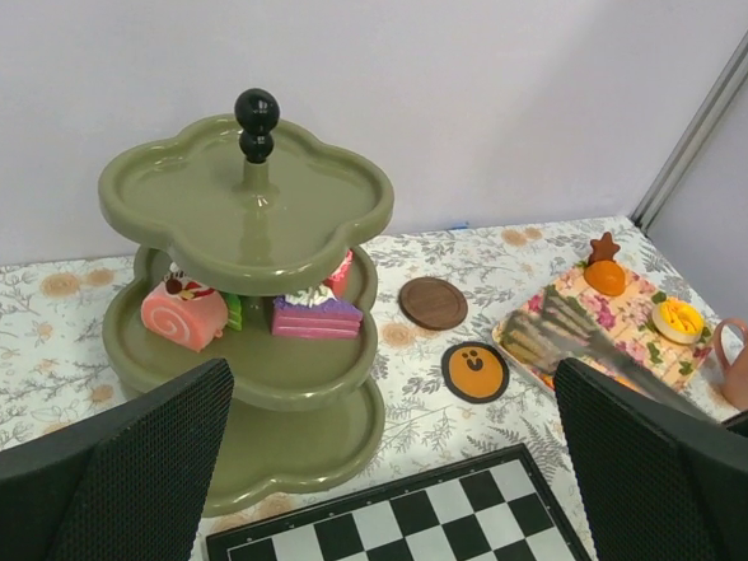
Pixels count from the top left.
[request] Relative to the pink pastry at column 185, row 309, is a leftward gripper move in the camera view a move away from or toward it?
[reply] Toward
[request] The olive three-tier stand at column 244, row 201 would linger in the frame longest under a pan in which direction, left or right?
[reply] Left
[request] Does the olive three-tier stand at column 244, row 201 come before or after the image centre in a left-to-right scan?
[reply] Before
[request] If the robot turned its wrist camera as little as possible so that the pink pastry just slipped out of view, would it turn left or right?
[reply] Right
